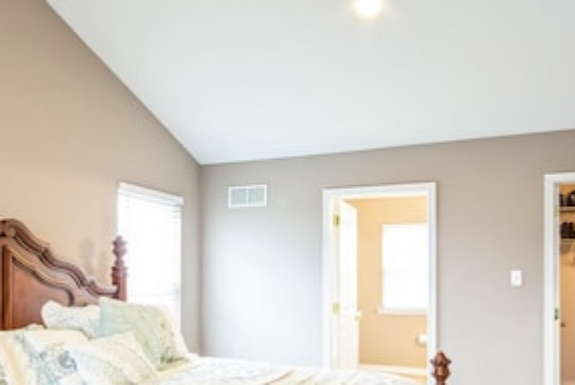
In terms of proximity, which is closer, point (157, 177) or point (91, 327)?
point (91, 327)

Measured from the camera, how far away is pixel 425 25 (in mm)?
3336

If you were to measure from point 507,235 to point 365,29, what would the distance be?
1928 mm

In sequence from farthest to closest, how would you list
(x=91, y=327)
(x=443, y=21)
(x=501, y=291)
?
(x=501, y=291) > (x=443, y=21) > (x=91, y=327)

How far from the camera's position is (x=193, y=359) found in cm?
309

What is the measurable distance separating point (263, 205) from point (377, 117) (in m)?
1.27

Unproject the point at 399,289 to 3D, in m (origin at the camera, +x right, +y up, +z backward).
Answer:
(1.37, -1.24, -6.86)

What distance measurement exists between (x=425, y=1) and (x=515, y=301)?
228 centimetres

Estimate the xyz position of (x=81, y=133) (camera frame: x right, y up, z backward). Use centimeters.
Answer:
(-135, 37, -359)

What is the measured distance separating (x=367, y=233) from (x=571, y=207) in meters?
2.25

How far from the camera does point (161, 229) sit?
4.48m

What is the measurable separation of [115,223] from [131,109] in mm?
871

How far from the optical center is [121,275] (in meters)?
3.64

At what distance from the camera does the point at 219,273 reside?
491cm

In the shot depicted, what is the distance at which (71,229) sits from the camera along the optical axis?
3.44 m

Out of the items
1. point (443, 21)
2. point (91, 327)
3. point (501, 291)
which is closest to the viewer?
point (91, 327)

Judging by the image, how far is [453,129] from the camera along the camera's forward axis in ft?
14.2

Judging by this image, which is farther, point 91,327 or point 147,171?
point 147,171

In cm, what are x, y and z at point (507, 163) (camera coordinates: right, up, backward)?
(163, 18, -432)

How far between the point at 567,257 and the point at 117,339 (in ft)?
18.5

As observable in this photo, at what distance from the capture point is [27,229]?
9.78 ft

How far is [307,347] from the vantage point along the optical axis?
4.58m

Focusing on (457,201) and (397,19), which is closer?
(397,19)
